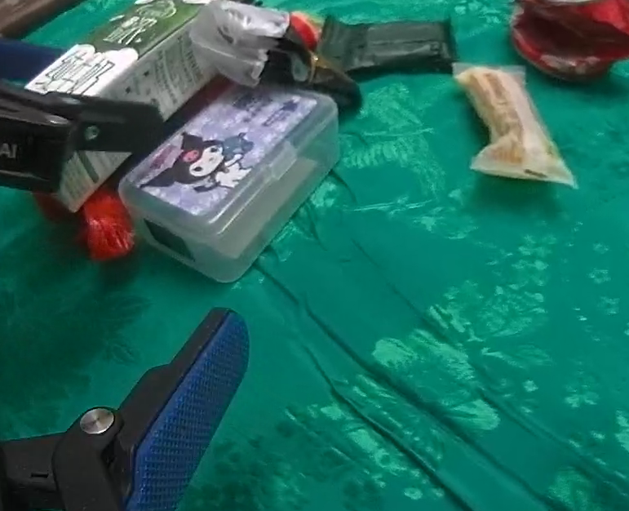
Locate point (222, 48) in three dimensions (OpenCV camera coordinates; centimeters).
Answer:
(-4.4, -8.8, 20.7)

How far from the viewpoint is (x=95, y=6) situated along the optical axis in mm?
434

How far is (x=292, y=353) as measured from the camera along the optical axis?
0.576 ft

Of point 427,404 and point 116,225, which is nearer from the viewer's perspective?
point 427,404

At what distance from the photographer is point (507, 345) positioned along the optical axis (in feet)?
0.53

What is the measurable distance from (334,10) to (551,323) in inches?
11.25

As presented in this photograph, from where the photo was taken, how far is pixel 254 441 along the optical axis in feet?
0.52

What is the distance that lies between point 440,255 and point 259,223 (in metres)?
0.07

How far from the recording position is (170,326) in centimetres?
19.2

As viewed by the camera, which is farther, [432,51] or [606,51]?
[432,51]

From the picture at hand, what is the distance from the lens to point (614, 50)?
220 mm

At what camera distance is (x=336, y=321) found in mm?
180

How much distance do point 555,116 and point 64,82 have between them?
0.24 meters

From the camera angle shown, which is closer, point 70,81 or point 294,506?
point 294,506

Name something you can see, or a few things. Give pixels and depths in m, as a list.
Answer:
- carton (136, 76): 0.196 m

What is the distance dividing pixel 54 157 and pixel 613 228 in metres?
0.21

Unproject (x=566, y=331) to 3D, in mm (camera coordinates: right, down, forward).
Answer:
(85, 29, 158)

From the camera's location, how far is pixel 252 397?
16.8 centimetres
